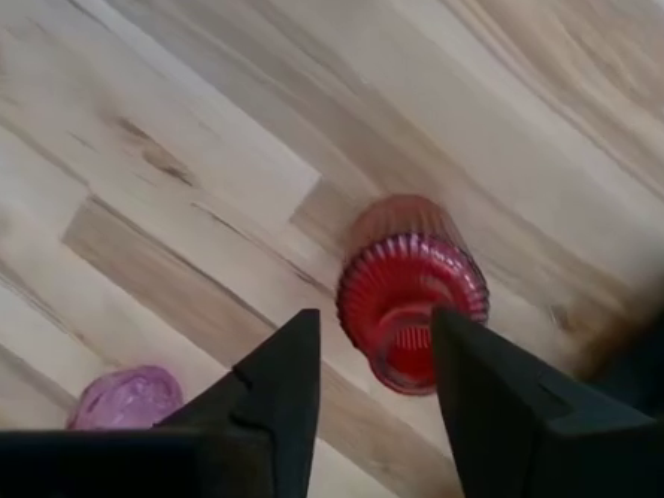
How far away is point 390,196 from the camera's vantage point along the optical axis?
0.26 meters

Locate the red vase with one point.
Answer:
(409, 292)

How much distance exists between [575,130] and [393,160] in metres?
0.09

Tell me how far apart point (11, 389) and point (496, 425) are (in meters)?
0.36

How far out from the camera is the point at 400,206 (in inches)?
9.58

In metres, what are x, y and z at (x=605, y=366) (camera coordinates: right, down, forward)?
(0.151, 0.065, 0.266)

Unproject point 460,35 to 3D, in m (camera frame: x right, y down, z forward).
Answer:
(0.064, -0.106, 0.239)

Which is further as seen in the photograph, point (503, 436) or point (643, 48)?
point (643, 48)

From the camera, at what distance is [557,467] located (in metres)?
0.06

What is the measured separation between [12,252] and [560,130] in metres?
0.33

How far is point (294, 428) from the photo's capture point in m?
0.07

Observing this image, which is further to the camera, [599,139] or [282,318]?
[282,318]

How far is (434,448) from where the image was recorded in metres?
0.30

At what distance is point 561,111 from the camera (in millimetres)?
243

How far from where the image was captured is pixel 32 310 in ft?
1.01

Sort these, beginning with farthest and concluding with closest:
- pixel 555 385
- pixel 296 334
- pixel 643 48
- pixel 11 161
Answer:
pixel 11 161
pixel 643 48
pixel 296 334
pixel 555 385

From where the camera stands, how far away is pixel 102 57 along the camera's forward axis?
26.1 centimetres

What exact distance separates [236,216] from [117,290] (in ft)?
0.30
